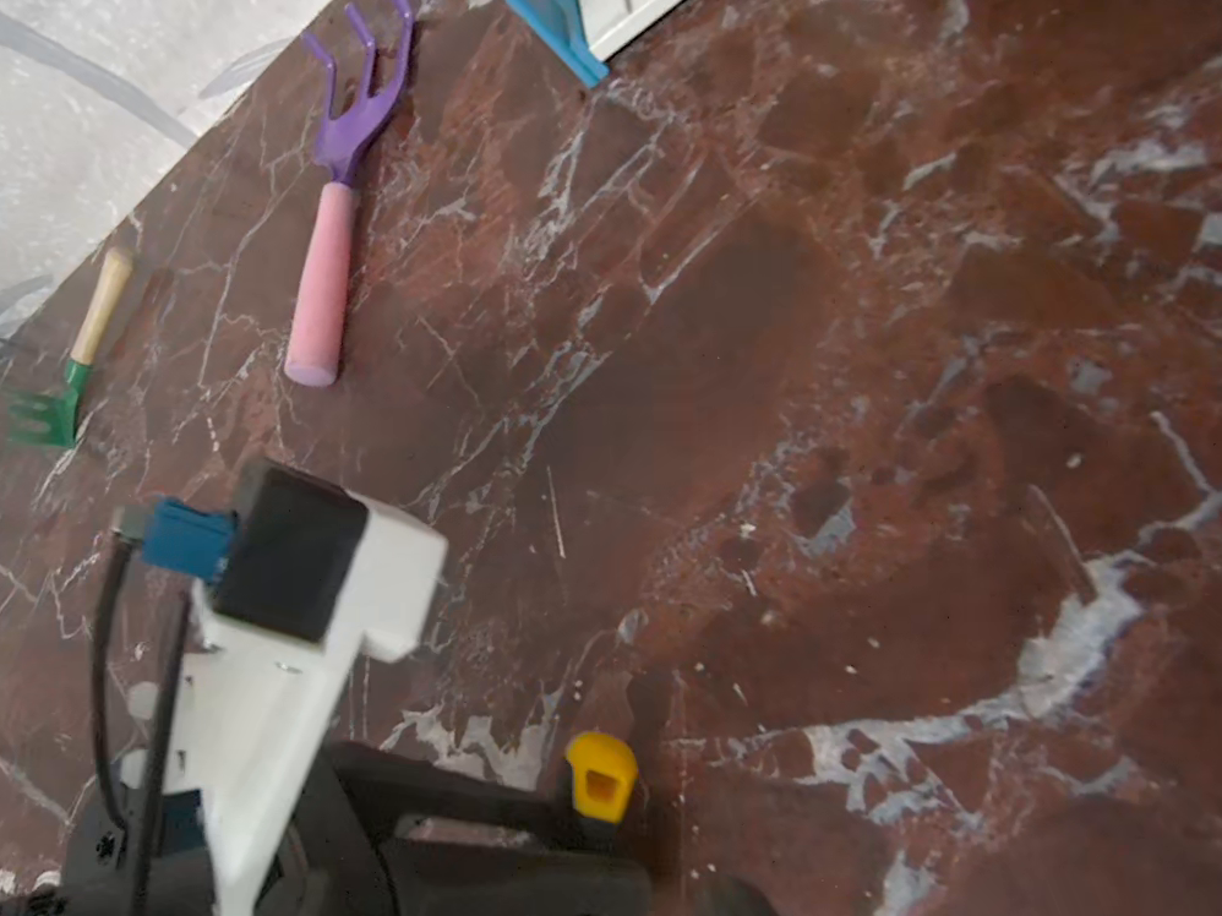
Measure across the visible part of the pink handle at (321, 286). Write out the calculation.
Real size ≈ 10.5 cm
Edge pixels: (309, 384), (334, 183)
Size in the image = √((334 − 309)² + (384 − 183)²) = 203 px
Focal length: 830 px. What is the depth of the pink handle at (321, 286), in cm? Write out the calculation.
Distance = focal length × real size / size in the image = 830 × 10.5 / 203 = 42.9 cm
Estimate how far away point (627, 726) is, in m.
0.26
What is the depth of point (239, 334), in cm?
50.1
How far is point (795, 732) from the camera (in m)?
0.23
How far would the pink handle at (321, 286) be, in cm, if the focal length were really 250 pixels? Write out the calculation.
Distance = focal length × real size / size in the image = 250 × 10.5 / 203 = 12.9 cm
